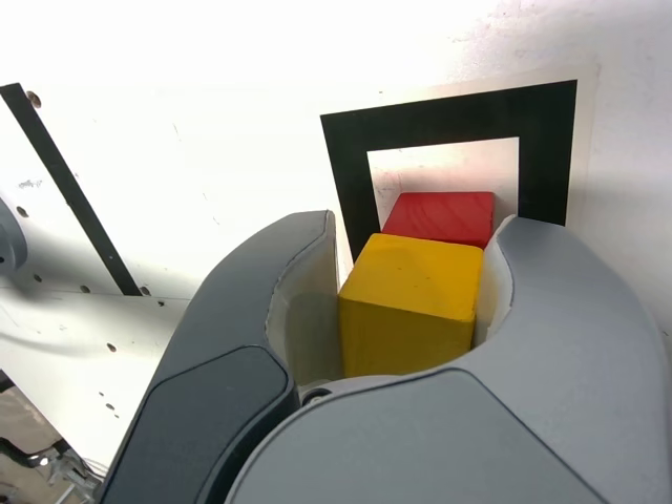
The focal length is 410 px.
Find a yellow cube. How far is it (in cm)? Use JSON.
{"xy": [406, 298], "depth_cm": 11.8}
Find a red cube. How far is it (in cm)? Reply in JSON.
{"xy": [454, 217], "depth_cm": 15.7}
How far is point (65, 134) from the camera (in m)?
0.23
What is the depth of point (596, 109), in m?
0.14
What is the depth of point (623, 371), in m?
0.06
